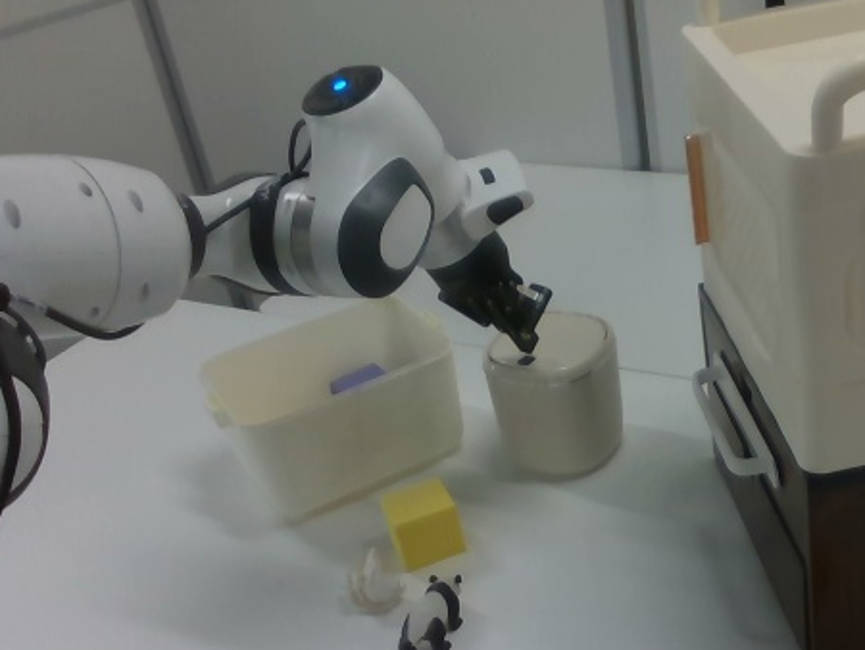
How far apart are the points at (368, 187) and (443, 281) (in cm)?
17.2
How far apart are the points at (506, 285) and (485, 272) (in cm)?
3.2
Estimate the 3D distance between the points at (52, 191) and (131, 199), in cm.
4.8
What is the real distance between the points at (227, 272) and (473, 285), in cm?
22.2
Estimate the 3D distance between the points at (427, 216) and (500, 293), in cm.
16.7
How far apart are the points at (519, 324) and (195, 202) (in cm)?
34.7
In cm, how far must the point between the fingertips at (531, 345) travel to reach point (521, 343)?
2.4
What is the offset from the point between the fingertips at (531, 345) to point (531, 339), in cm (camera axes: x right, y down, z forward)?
0.1, -0.4, -2.4
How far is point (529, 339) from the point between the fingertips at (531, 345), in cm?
2.7
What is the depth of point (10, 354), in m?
0.600
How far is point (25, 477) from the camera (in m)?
0.610
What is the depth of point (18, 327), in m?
0.625
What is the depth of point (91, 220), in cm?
67.6
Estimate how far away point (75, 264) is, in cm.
66.8
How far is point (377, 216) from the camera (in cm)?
89.4
